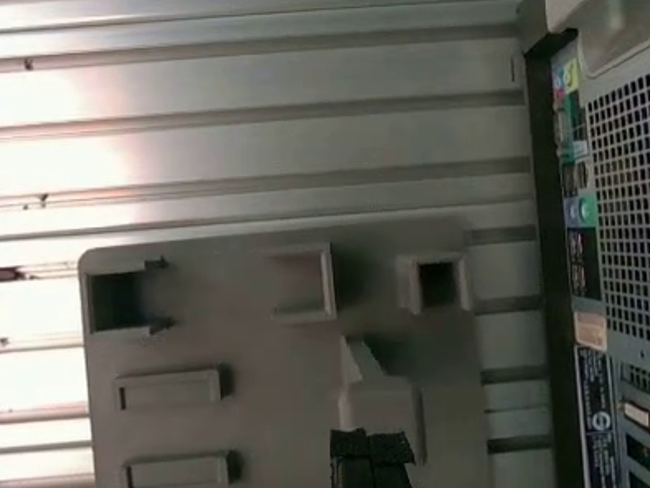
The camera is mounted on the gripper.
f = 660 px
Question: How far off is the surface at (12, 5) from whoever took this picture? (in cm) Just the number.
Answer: 37.1

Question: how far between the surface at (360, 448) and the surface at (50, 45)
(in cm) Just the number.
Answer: 31.9

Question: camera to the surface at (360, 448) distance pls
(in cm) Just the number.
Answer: 15.0

